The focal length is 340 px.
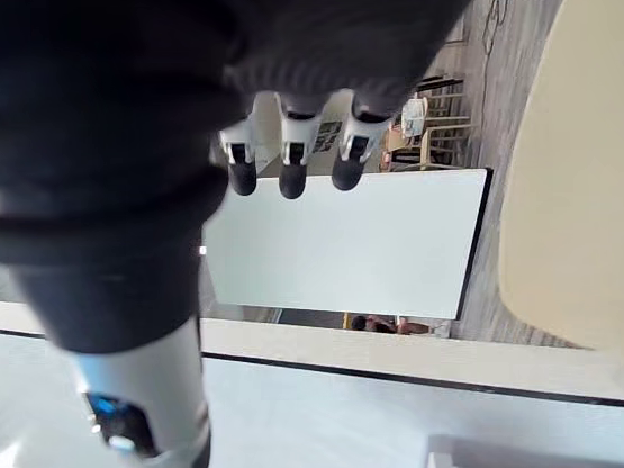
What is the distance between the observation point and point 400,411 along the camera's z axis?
55.9 centimetres

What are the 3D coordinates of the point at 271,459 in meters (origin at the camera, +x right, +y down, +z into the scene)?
(-0.087, 0.482, 0.703)

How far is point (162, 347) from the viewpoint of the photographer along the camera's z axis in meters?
0.064

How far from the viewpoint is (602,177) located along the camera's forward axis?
14.40 inches

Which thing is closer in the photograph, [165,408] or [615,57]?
[165,408]

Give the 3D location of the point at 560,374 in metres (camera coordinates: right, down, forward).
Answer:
(0.371, 0.211, 0.529)

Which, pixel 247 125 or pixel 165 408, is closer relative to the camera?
pixel 165 408

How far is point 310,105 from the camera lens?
13.4 cm

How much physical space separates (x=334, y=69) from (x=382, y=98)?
0.093 ft

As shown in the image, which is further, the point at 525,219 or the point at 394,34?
the point at 525,219

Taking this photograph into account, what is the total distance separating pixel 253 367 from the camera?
0.603m

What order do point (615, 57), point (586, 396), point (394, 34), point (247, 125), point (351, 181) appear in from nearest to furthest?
point (394, 34) < point (247, 125) < point (351, 181) < point (615, 57) < point (586, 396)

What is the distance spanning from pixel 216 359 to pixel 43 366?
0.400m

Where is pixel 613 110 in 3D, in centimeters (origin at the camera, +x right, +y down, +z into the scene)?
(27.9, -11.4, 34.1)

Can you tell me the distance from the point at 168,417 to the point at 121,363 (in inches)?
0.87

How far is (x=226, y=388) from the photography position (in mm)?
644

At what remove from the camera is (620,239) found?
1.230ft

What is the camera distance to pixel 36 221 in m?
0.043

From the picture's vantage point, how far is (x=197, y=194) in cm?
5.6

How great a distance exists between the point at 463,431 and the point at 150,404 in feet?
2.023

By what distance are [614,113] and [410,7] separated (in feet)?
1.290

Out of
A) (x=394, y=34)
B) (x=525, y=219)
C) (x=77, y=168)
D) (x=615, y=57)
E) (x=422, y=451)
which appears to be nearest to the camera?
(x=77, y=168)

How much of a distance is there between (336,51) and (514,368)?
62.6 cm
